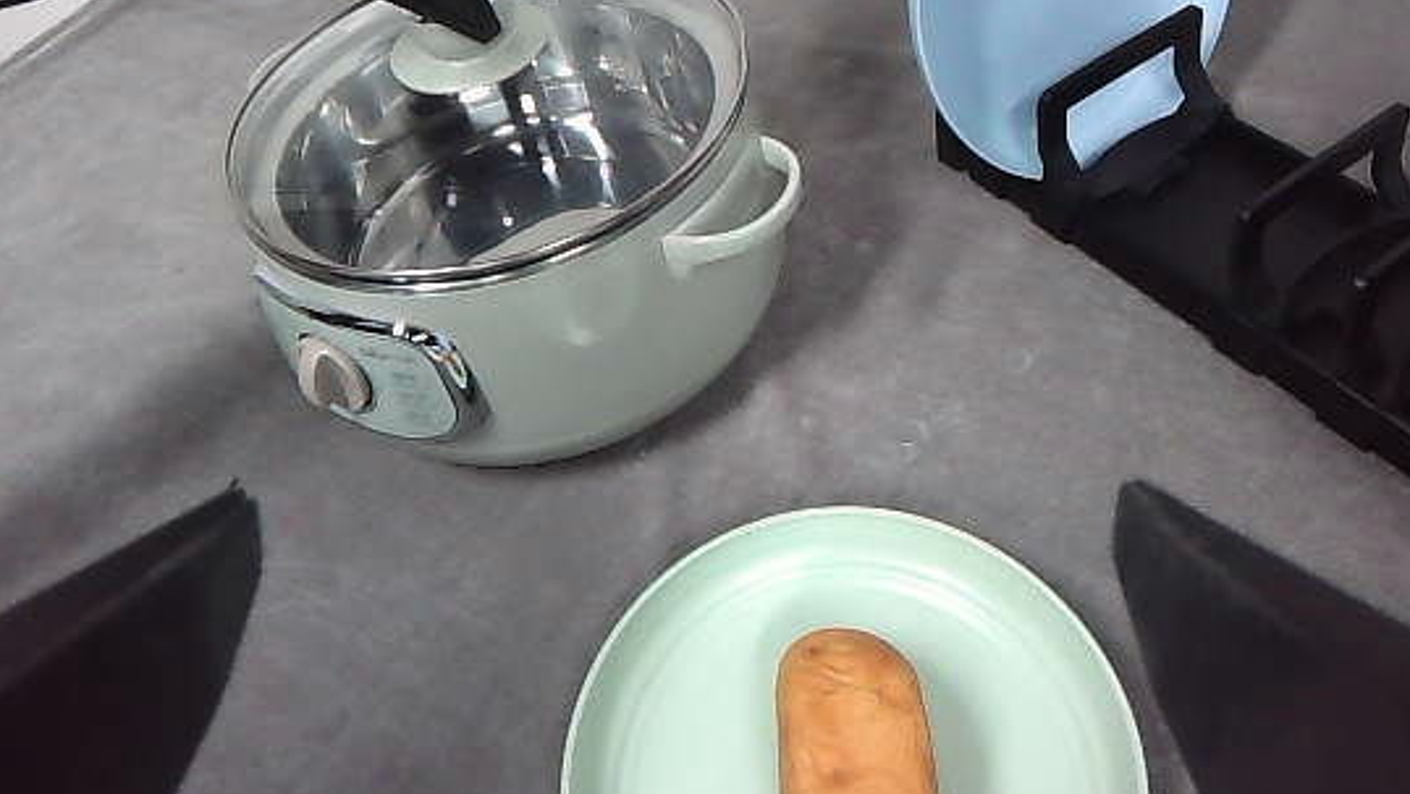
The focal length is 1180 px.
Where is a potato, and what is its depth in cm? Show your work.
Pixel: (863, 784)
Opposite edges: (780, 752), (932, 747)
Size in pixels = √((932 − 780)² + (752 − 747)²) = 152 px
Real size ≈ 5.1 cm
Depth = focal length × real size ÷ size in pixels = 1180 × 5.1 ÷ 152 = 39.6 cm
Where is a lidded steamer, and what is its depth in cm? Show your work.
Pixel: (590, 352)
Opposite edges: (263, 305), (745, 128)
Size in pixels = √((745 − 263)² + (305 − 128)²) = 513 px
Real size ≈ 22.2 cm
Depth = focal length × real size ÷ size in pixels = 1180 × 22.2 ÷ 513 = 51.1 cm
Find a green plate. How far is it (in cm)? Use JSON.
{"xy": [666, 719], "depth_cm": 45.3}
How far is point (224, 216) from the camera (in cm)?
73.6
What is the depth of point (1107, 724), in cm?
41.9
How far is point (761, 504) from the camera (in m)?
0.52
